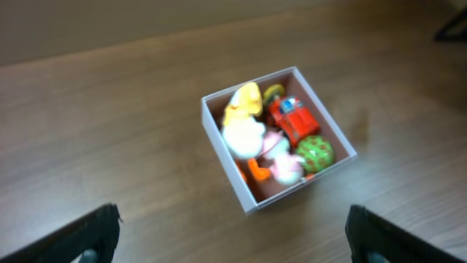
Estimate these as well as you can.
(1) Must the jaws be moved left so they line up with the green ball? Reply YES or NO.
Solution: NO
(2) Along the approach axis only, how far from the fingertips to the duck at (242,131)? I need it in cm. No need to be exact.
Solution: 28
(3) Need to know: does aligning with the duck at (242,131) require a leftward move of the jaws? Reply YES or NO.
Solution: NO
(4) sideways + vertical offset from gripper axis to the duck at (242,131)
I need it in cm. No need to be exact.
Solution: right: 1; down: 10
